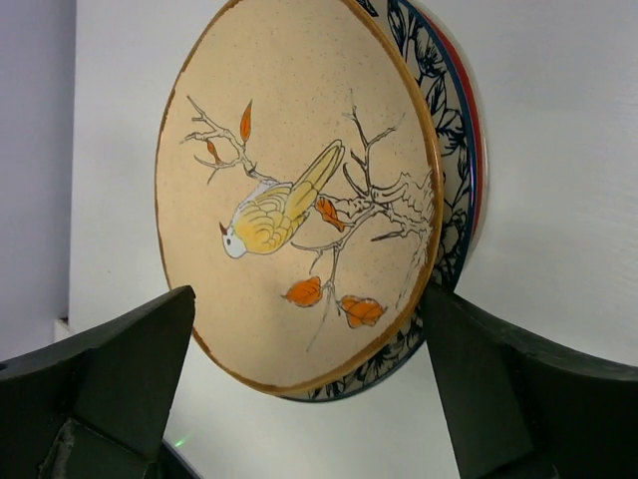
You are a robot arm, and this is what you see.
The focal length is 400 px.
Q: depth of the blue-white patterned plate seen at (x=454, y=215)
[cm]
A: 15.2 cm, roughly.
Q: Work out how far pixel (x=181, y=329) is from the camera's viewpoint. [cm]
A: That's 13.5 cm.
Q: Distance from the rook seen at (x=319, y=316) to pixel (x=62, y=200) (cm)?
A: I can't answer that: there isn't a rook in the photo.
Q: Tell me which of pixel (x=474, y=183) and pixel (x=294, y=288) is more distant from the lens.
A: Pixel (x=294, y=288) is farther.
